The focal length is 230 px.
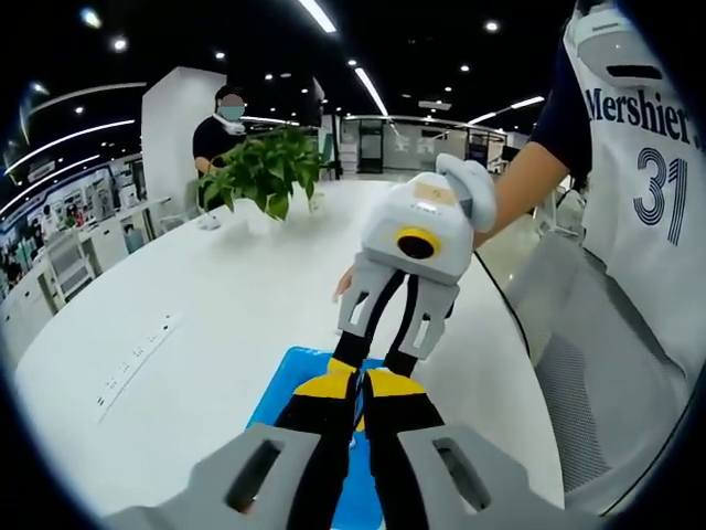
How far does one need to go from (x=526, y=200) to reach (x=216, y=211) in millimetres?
1267

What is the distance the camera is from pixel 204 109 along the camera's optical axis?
2.170 meters

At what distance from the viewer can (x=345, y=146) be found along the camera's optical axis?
558.4cm

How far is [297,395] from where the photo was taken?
8.3 centimetres

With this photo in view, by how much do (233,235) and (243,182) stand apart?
0.733 feet

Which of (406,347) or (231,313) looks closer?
(406,347)

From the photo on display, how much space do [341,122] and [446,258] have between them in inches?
254.81

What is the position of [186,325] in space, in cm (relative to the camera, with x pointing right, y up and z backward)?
(-29.3, -9.9, -31.4)

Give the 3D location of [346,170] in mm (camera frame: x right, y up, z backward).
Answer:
(-277, 2560, -5805)

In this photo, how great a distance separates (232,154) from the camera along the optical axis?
58.6cm

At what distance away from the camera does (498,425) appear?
0.586 ft

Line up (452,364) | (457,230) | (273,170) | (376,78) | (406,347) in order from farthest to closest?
(376,78) > (273,170) > (452,364) > (406,347) > (457,230)

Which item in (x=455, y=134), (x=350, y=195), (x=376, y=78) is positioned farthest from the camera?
(x=455, y=134)

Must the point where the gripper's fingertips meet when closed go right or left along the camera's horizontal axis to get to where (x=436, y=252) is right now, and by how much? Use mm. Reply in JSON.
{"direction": "right", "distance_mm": 46}

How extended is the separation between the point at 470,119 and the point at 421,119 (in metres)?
1.371

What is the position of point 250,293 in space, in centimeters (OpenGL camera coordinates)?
(-20.3, -4.9, -41.1)

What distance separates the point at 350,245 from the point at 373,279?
16.93 inches

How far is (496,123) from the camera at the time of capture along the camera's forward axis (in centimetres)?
453.7

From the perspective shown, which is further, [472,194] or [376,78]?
[376,78]

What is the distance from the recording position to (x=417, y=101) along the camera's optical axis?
448.4cm

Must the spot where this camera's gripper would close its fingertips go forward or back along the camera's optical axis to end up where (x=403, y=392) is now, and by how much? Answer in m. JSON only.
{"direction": "back", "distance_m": 0.029}

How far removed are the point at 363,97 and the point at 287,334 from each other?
5.851 metres

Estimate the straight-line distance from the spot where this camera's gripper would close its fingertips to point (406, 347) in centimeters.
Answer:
5.3

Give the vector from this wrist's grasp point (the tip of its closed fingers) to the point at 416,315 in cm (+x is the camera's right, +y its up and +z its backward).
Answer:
(4.0, 2.3, -5.2)

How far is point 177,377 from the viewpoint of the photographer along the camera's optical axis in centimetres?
22.1

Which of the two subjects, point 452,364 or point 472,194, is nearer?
point 472,194

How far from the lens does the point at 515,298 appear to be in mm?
365
